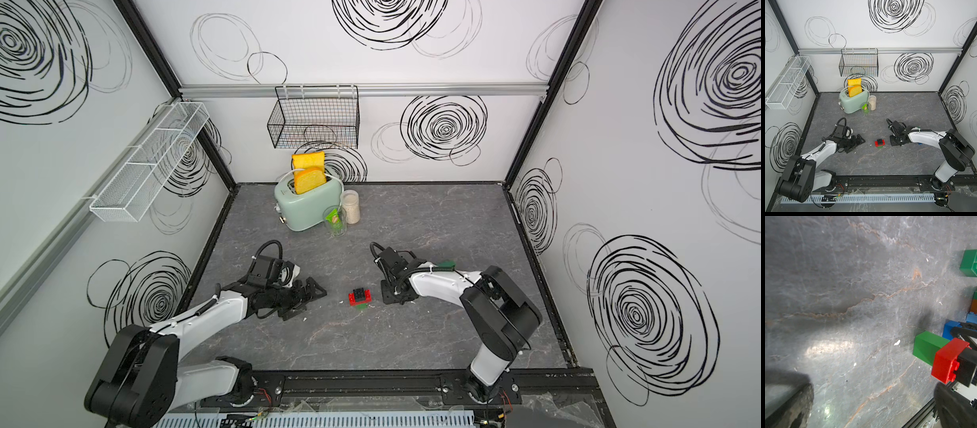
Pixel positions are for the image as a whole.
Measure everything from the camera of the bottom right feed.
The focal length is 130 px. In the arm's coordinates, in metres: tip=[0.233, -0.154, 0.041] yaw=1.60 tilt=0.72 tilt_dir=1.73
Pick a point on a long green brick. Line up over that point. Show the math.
Long green brick: pixel (970, 264)
Where the gripper would land: (849, 363)
Gap right in the image ~ 0.238 m
Gap up in the image ~ 0.080 m
Image right, in the arm's axes = (cos(yaw), sin(yaw)) = (cos(1.60), sin(1.60)) = (-0.029, 1.000)
Image up, in the arm's axes = (-sin(yaw), cos(yaw)) = (-1.000, -0.029)
Move = gap right * image right + gap up * image up = 0.238 * (-0.029, 1.000) + 0.080 * (-1.000, -0.029) = (-0.087, 0.236) m
Goal = tip + move = (0.233, -0.154) + (-0.087, 0.236) = (0.146, 0.082) m
Length of the move = sqrt((-0.087)**2 + 0.236**2) = 0.252 m
Already lined up (within 0.02 m)? 0.252 >= 0.02, so no
